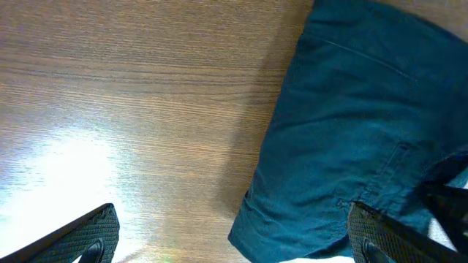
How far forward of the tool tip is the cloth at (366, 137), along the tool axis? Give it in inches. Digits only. 5.5
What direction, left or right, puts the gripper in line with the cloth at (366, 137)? right
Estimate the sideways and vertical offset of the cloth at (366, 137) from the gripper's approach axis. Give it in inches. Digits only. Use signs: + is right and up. [5.3, -1.5]
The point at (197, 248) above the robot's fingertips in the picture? no
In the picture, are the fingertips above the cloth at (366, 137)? no
